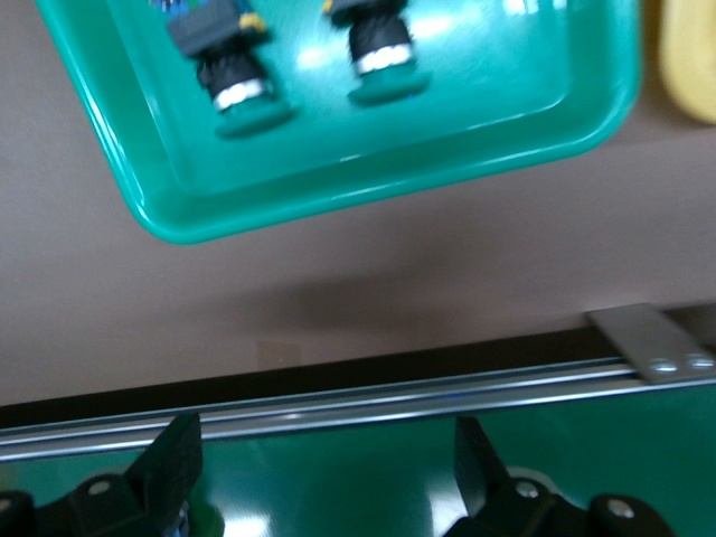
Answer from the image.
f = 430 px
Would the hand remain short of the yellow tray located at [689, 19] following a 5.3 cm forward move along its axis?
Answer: No.
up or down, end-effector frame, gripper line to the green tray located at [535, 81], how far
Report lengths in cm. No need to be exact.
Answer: 15 up
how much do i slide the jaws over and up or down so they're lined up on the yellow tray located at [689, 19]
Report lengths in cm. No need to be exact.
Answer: 14 to the right and 16 up
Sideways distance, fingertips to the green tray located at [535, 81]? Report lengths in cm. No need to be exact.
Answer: 10 to the right
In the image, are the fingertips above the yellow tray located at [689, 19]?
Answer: No.
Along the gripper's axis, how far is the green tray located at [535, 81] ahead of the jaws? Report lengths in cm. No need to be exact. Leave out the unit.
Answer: 6
